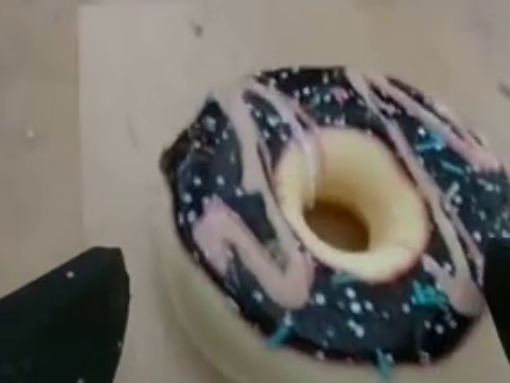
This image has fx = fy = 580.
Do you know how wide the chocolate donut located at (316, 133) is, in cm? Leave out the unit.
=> 6.1
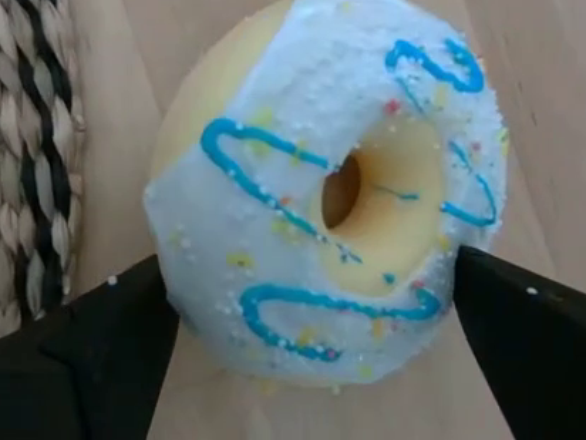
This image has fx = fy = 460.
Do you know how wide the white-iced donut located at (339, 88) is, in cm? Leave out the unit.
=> 6.3
